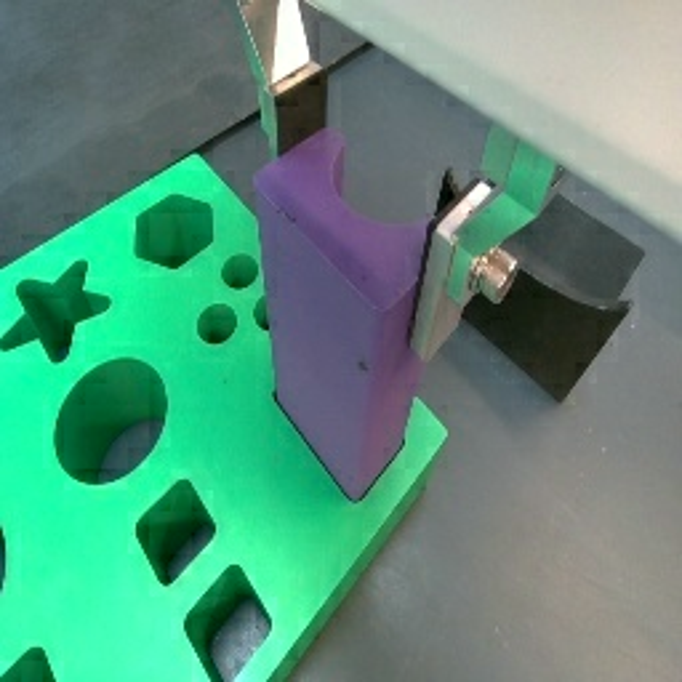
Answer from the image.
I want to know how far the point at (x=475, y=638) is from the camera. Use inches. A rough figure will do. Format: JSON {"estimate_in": 8}
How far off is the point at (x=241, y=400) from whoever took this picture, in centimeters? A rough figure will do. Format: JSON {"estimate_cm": 21}
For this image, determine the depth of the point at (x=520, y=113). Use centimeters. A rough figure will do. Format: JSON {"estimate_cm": 6}
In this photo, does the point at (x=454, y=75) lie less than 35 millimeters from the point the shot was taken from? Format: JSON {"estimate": false}
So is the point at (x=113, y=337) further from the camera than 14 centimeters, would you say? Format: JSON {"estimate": true}
